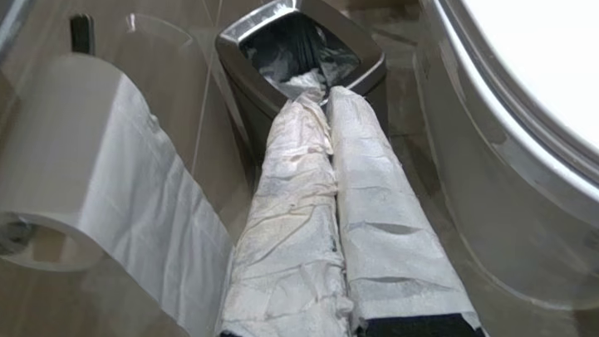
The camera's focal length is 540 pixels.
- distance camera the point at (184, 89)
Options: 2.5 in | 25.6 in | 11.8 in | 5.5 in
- 25.6 in
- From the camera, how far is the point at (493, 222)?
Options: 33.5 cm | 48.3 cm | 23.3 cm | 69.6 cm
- 69.6 cm
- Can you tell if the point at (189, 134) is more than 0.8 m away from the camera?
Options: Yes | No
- No
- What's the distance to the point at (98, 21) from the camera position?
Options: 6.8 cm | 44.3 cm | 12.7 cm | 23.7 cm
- 44.3 cm
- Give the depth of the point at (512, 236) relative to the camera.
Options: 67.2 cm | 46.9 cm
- 67.2 cm
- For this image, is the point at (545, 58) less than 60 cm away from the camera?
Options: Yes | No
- Yes
